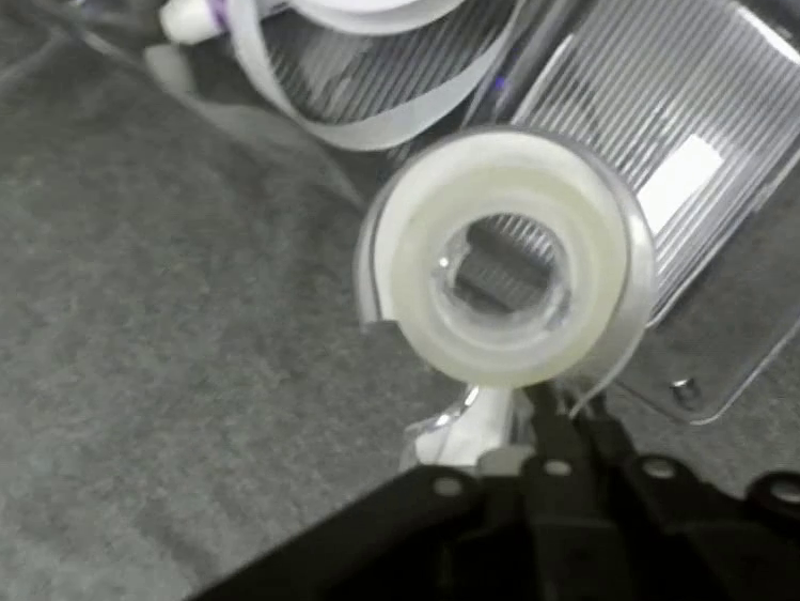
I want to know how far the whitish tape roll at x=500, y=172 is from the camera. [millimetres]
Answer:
about 158 mm
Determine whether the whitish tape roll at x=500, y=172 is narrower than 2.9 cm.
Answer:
no
